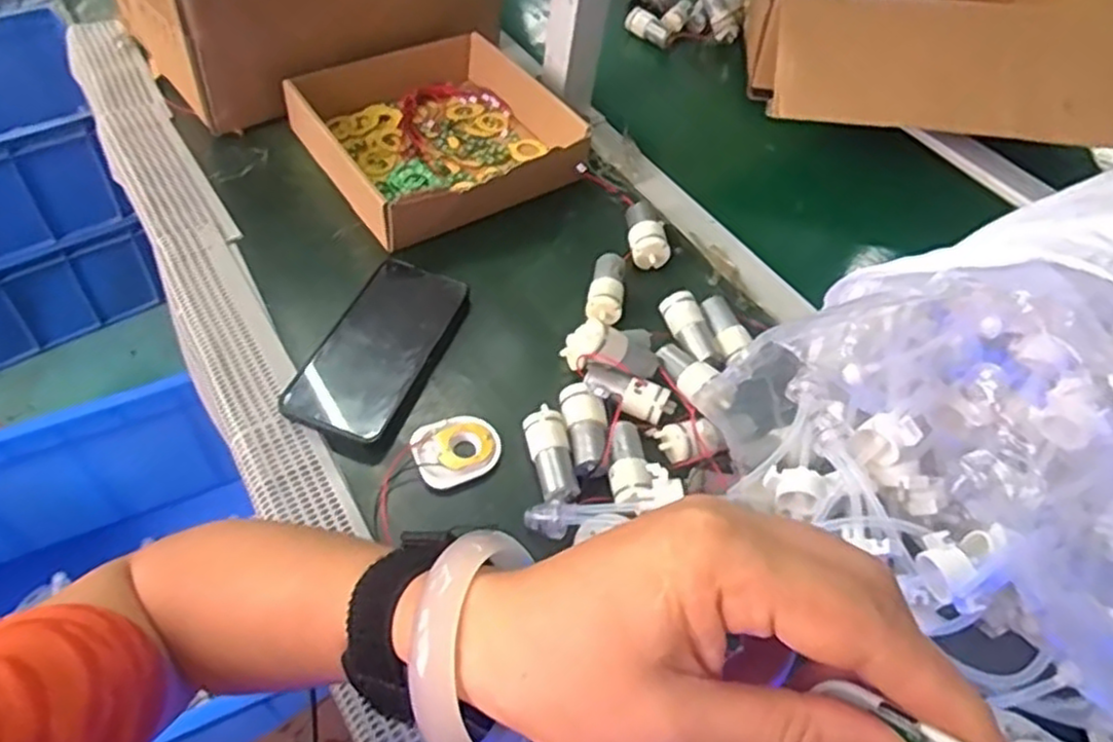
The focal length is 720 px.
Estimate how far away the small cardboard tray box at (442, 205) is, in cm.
67.3
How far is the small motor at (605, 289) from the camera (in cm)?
57.9
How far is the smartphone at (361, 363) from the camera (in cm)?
53.2
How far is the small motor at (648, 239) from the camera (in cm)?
62.0
